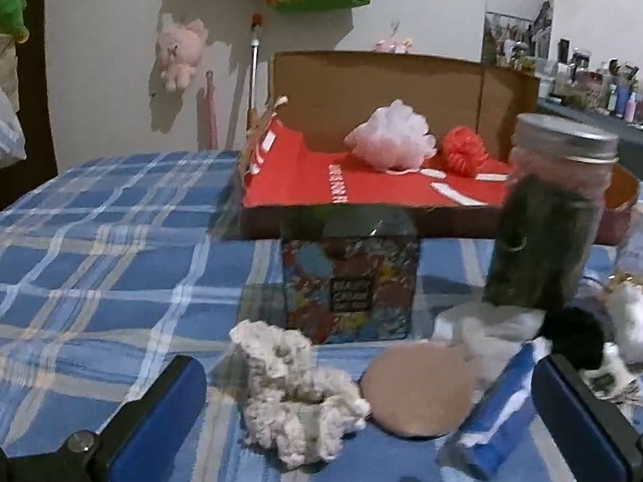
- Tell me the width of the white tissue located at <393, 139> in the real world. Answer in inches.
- 3.3 inches
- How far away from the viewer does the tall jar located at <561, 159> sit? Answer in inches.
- 6.5 inches
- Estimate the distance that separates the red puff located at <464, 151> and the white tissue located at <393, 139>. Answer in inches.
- 3.8 inches
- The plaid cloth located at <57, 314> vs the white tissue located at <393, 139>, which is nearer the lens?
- The plaid cloth
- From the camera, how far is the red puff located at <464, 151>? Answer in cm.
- 46.2 centimeters
